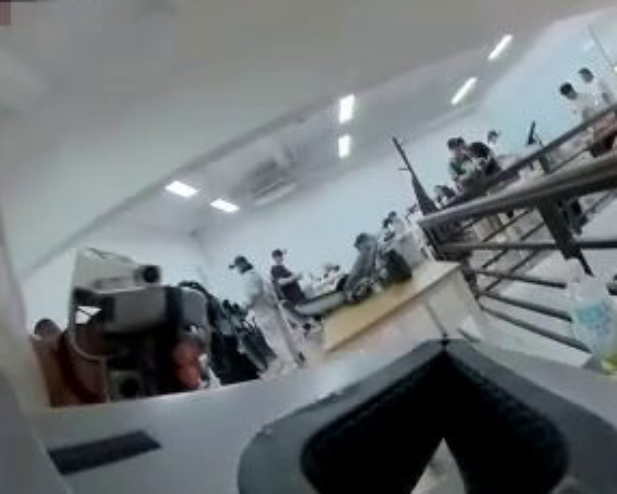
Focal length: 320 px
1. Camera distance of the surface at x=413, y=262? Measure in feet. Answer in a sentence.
The distance between the camera and the surface at x=413, y=262 comes out to 7.4 feet.
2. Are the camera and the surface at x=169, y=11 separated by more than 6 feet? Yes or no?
Yes
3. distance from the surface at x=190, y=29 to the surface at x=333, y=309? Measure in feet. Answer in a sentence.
The surface at x=190, y=29 and the surface at x=333, y=309 are 7.9 feet apart.
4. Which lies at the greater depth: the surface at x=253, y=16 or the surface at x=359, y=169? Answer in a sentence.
Of the surface at x=253, y=16 and the surface at x=359, y=169, the one sitting further away is the surface at x=359, y=169.
